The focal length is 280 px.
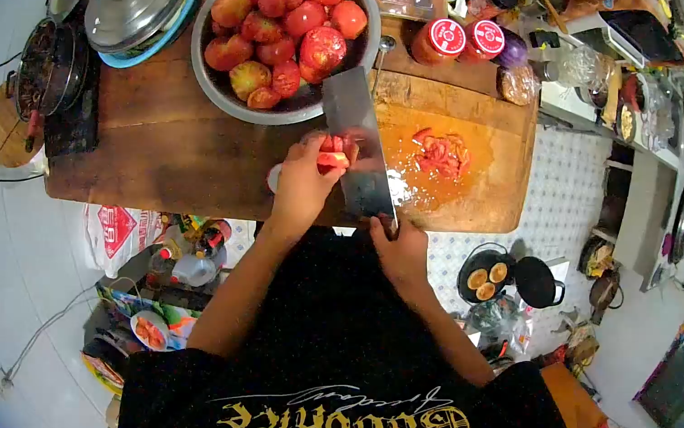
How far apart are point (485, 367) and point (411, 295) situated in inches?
6.49

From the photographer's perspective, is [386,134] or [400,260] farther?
[386,134]

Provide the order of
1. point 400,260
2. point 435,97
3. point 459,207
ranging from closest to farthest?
point 400,260, point 435,97, point 459,207

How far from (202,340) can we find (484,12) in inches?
29.84

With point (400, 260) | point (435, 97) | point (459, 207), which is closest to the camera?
point (400, 260)

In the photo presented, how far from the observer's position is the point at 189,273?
1.09 metres

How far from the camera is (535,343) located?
1.71 meters

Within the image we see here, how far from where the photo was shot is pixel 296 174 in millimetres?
362

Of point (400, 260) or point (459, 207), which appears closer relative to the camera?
point (400, 260)

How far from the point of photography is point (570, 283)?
5.143 feet

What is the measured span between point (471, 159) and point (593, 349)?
260.5 cm

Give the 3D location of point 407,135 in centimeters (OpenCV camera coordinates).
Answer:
(12.9, -15.4, 52.6)

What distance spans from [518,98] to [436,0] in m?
0.28

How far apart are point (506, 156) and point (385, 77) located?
0.33m

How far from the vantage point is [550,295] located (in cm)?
112.5

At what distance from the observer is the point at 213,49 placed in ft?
1.31

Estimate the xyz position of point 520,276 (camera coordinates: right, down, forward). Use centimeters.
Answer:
(101.1, 37.4, 133.4)

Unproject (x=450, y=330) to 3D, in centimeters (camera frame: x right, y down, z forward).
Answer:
(14.8, 16.4, 34.5)

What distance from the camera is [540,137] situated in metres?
1.21

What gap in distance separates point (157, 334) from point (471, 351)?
103.0cm

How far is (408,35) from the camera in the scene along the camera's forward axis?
48.1 cm

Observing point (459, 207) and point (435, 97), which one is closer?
point (435, 97)

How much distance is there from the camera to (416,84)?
1.621 ft
